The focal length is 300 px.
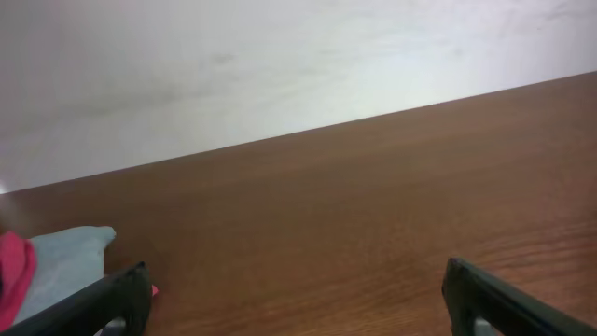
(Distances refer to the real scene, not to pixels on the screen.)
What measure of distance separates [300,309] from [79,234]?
26.7 cm

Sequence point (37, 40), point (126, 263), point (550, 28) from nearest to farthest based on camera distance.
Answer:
point (126, 263) → point (37, 40) → point (550, 28)

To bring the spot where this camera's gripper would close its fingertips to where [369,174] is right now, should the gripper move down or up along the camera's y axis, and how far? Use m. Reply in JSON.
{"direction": "up", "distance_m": 0.026}

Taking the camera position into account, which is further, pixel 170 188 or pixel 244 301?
pixel 170 188

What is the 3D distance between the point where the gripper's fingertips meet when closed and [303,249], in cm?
25.2

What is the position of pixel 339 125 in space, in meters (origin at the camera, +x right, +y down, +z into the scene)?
(0.081, -0.088, 0.623)

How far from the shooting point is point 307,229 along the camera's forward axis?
0.37 metres

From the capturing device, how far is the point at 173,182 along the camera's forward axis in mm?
528

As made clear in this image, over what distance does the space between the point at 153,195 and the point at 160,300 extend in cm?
23.3

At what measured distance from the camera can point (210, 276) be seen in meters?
0.33

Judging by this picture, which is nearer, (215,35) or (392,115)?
(215,35)

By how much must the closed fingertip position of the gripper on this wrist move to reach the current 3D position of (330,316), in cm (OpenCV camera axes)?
(2.8, 9.7, 17.0)

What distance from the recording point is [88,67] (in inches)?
20.18

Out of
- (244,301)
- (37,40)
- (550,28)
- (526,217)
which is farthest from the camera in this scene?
(550,28)

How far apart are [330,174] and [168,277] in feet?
0.86

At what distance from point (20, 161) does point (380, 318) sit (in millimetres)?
694

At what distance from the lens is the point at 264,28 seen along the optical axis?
52.4 centimetres

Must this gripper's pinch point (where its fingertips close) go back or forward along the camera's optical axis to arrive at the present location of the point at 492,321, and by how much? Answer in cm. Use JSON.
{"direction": "back", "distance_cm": 2.3}

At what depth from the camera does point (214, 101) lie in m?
0.57

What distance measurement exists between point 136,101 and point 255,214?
0.33 metres

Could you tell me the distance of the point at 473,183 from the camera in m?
0.39

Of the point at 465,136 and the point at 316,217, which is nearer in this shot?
the point at 316,217

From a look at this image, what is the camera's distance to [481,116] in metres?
0.56

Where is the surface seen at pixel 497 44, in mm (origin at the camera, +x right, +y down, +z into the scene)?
(397, -249, 600)

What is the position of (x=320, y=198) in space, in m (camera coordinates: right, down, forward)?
(0.029, 0.041, 0.419)

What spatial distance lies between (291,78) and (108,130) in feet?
1.18

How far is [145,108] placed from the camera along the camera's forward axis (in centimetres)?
56.0
